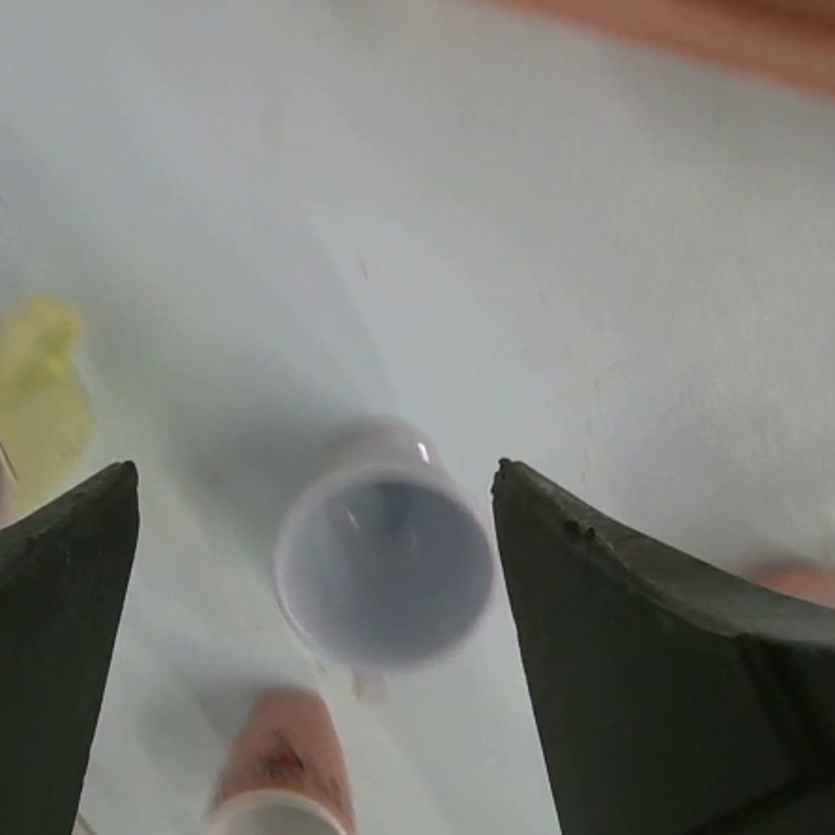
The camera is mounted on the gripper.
Should the gripper move right or left so that it ends up closer to the lavender mug at <384, 564>?
a. left
b. right
Answer: b
Can you tell me whether moving the gripper 14 cm forward would bring its fingertips beyond the lavender mug at <384, 564>?
a. No
b. Yes
Answer: b
